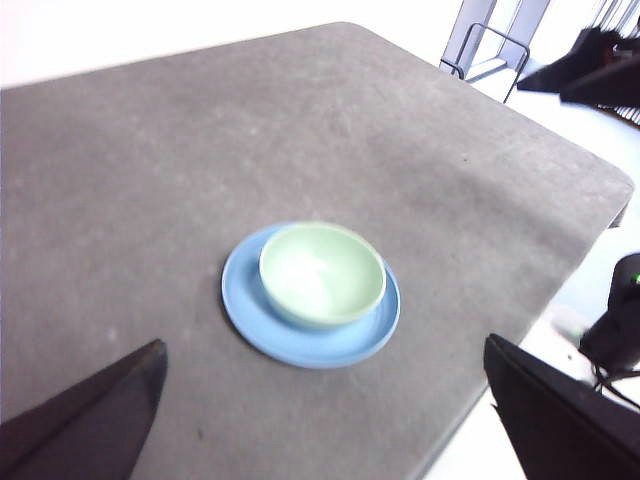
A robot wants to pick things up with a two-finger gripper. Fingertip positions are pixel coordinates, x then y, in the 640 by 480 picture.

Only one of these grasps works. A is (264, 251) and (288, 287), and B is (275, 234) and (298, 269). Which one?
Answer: B

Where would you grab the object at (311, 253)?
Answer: [[337, 292], [363, 336]]

